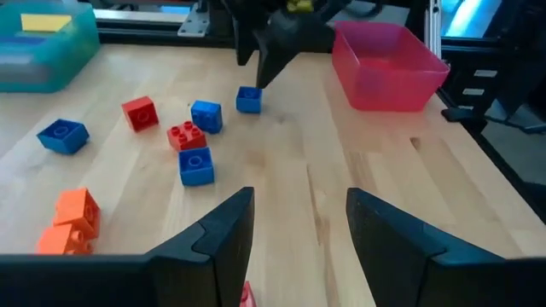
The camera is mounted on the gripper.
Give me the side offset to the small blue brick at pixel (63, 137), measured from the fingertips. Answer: 9.4 inches to the left.
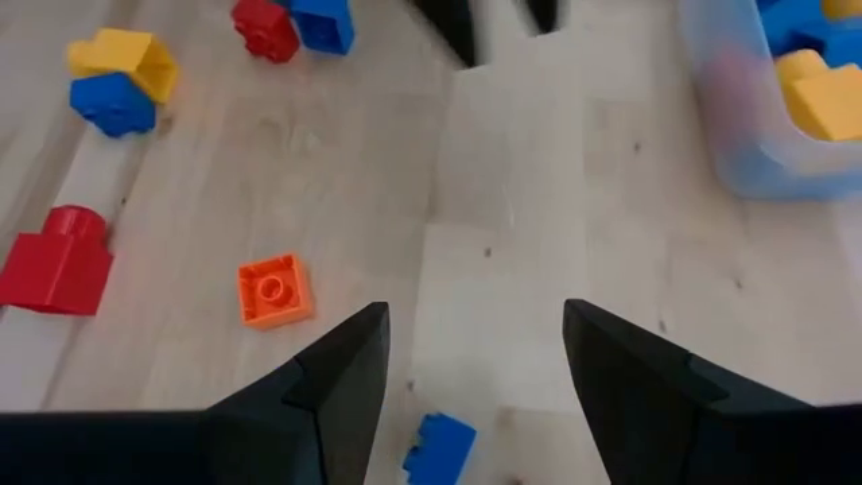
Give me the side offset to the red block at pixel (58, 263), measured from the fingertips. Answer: 8.0 inches to the left.
